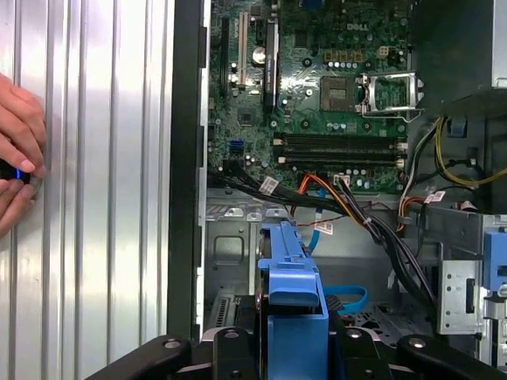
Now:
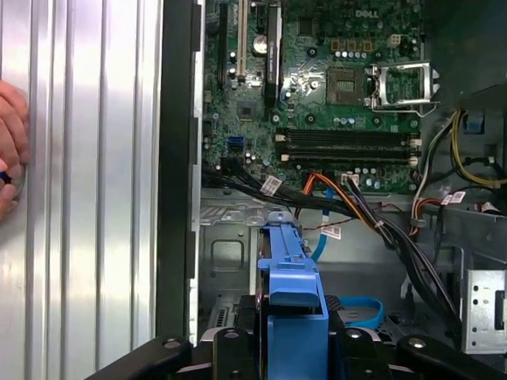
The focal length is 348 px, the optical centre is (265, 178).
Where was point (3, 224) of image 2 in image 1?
[21, 221]
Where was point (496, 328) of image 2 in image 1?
[467, 311]
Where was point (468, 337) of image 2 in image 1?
[443, 320]
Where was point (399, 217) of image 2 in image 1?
[387, 215]
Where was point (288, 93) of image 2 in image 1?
[284, 101]
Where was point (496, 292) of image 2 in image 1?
[467, 279]
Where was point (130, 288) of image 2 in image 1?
[139, 283]
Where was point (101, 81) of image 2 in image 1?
[112, 89]
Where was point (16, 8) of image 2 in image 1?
[33, 21]
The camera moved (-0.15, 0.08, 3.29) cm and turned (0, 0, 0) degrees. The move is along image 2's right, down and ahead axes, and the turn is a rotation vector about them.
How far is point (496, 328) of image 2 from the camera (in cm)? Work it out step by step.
Match in image 1: (467, 311)
Lens distortion: small
Corrected for the turn = (467, 311) rotated by (0, 0, 0) degrees = (467, 311)
Parallax in x = 467 - 496 = -29 px
Pixels from centre = 467 - 265 = 202 px
Depth = (focal length * move right - pixels from centre * move ahead) / parallax = (348 * (-0.15) - 202 * 3.29) / (-29) = (-52.2 - 664.58) / (-29) = -716.78 / (-29) = 24.7 cm
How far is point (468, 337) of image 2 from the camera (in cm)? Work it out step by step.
Match in image 1: (443, 320)
Lens distortion: small
Corrected for the turn = (443, 320) rotated by (0, 0, 0) degrees = (443, 320)
Parallax in x = 443 - 468 = -25 px
Pixels from centre = 443 - 265 = 178 px
Depth = (focal length * move right - pixels from centre * move ahead) / parallax = (348 * (-0.15) - 178 * 3.29) / (-25) = (-52.2 - 585.62) / (-25) = -637.82 / (-25) = 25.5 cm
